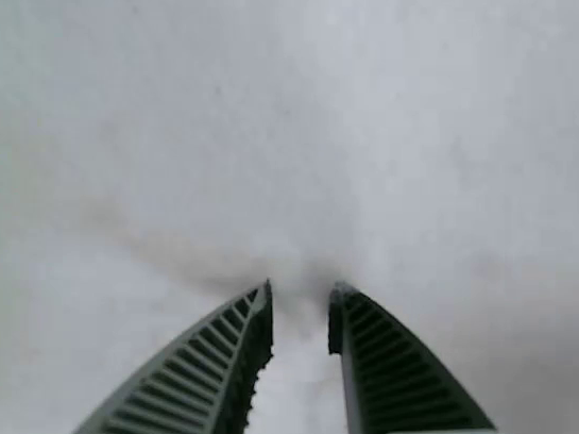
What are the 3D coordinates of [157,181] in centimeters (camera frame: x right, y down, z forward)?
(-3.3, -0.9, 12.2)

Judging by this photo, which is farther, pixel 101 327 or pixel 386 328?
pixel 101 327

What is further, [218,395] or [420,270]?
[420,270]

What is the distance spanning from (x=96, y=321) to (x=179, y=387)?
2.19 inches

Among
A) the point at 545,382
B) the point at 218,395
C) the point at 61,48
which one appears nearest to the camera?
the point at 218,395

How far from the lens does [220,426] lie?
0.084 meters

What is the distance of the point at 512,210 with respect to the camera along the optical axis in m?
0.125

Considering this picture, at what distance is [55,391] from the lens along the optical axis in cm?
14.2

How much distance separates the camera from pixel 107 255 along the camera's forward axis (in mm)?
129

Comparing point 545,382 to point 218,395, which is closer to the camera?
point 218,395

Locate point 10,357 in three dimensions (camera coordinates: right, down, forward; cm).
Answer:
(-7.9, 4.0, 13.8)

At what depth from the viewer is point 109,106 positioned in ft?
0.381

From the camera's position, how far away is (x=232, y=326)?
0.364 feet

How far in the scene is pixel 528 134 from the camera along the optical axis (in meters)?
0.118

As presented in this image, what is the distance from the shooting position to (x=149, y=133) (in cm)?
11.8

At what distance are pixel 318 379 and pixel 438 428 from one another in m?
0.063

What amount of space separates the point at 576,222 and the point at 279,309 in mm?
83

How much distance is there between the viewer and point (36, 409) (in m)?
0.144

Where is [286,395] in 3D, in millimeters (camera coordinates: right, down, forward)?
(-1, 53, 143)

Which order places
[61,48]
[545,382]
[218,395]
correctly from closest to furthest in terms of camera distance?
1. [218,395]
2. [61,48]
3. [545,382]

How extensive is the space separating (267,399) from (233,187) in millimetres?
66

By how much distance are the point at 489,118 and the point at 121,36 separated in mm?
89

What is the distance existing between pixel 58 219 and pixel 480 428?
10.8cm
